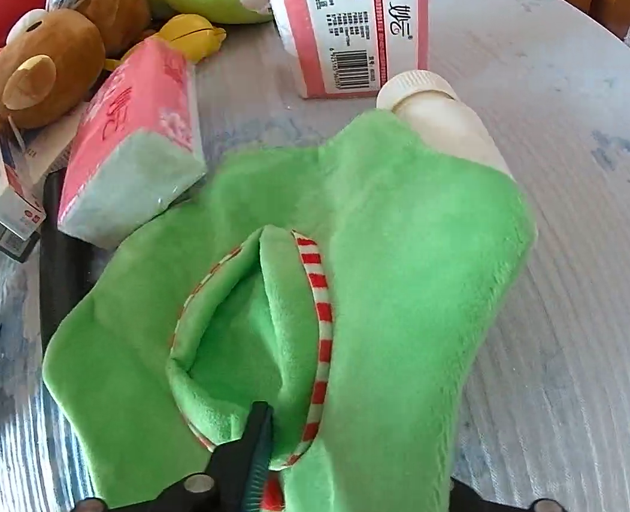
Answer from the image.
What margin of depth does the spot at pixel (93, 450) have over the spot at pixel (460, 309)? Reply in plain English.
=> The camera's distance to the spot at pixel (93, 450) is greater than its distance to the spot at pixel (460, 309) by 37 millimetres.
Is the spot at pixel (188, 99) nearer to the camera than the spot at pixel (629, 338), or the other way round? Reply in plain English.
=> When the spot at pixel (629, 338) and the spot at pixel (188, 99) are compared by distance to the camera, the closer is the spot at pixel (629, 338).
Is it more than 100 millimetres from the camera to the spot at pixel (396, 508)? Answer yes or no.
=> No
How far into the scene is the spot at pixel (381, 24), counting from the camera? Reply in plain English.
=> From the viewpoint of this photo, the spot at pixel (381, 24) is 179 millimetres away.
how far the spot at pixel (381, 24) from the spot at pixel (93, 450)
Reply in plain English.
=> Going straight from the spot at pixel (381, 24) to the spot at pixel (93, 450) covers 258 millimetres.
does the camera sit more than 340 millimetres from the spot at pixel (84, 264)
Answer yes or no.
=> No
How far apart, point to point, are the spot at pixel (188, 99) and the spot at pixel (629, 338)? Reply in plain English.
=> The spot at pixel (188, 99) and the spot at pixel (629, 338) sit about 273 millimetres from each other.
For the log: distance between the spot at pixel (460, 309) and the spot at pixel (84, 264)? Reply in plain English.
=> Going straight from the spot at pixel (460, 309) to the spot at pixel (84, 264) covers 212 millimetres.
